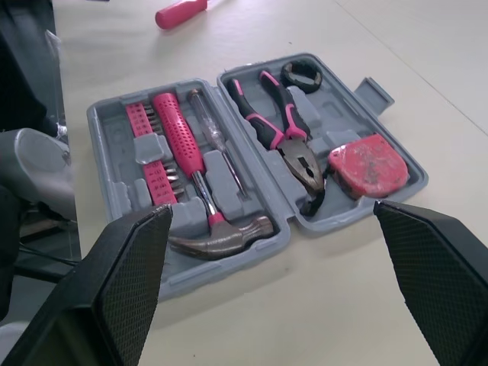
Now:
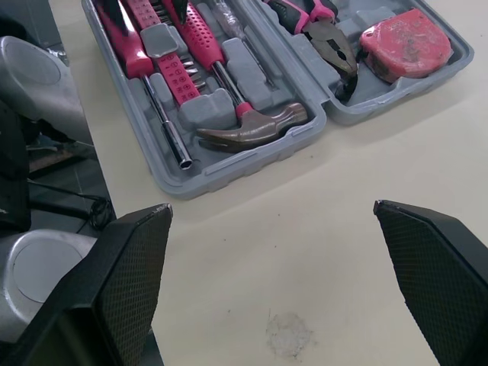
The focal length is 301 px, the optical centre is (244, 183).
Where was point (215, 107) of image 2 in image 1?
[188, 216]
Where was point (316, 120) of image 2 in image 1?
[280, 235]
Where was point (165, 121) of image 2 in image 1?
hidden
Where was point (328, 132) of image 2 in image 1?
[294, 243]
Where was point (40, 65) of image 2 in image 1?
[47, 151]
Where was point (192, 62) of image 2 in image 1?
[175, 169]
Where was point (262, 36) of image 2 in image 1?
[240, 151]
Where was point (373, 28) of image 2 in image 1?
[339, 149]
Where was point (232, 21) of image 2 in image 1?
[216, 135]
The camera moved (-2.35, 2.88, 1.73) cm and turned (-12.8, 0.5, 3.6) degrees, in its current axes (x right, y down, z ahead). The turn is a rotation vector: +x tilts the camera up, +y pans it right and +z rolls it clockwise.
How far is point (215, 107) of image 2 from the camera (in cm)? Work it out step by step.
In image 1: (188, 216)
Lens distortion: small
Without the rotation = (188, 216) rotated by (12.8, -0.5, -3.6) degrees = (185, 152)
Parallax in y = 152 - 107 = 45 px
Pixels from centre = 152 - 183 = -31 px
Depth = (focal length * move down - pixels from centre * move ahead) / parallax = (301 * 2.88 - (-31) * 1.73) / 45 = (866.88 - (-53.63)) / 45 = 920.51 / 45 = 20.5 cm
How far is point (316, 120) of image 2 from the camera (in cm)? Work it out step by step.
In image 1: (280, 235)
Lens distortion: small
Without the rotation = (280, 235) rotated by (12.8, -0.5, -3.6) degrees = (278, 165)
Parallax in y = 165 - 120 = 45 px
Pixels from centre = 165 - 183 = -18 px
Depth = (focal length * move down - pixels from centre * move ahead) / parallax = (301 * 2.88 - (-18) * 1.73) / 45 = (866.88 - (-31.14)) / 45 = 898.02 / 45 = 20.0 cm
